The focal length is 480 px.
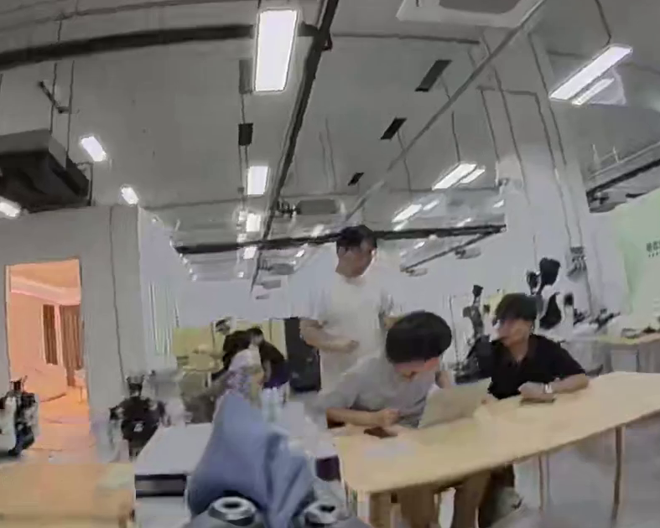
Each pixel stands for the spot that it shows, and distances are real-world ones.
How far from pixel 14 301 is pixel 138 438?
15.188 feet

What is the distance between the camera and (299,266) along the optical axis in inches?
362.69

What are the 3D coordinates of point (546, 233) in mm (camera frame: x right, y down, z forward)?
(2982, -426, 6168)

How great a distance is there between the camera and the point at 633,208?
14.723 ft

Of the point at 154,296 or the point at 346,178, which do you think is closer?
the point at 154,296

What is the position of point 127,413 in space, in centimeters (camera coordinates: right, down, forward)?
(-112.8, 84.5, 242.4)

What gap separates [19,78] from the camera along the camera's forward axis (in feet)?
18.93

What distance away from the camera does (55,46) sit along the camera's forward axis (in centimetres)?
331.3

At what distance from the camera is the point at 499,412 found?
1918mm

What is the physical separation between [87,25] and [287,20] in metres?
3.45

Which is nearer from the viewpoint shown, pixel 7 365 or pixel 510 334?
pixel 510 334

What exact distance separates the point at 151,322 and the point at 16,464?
4.93 m

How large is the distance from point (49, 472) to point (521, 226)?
6.39m

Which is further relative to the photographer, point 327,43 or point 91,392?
point 91,392

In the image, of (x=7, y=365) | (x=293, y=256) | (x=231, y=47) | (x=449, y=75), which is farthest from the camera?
(x=293, y=256)

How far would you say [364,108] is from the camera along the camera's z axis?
8.75m

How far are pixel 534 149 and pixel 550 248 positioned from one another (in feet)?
4.73

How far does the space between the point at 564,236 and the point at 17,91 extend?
8381 millimetres

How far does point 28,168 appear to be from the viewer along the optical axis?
4.56m

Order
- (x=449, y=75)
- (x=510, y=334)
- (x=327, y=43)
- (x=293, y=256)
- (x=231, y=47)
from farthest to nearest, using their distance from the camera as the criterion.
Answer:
(x=293, y=256) → (x=449, y=75) → (x=231, y=47) → (x=327, y=43) → (x=510, y=334)

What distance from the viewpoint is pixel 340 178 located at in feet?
33.07

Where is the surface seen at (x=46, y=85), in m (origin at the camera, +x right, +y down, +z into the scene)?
(-4.281, -2.810, 6.122)

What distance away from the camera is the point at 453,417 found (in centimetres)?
181.2
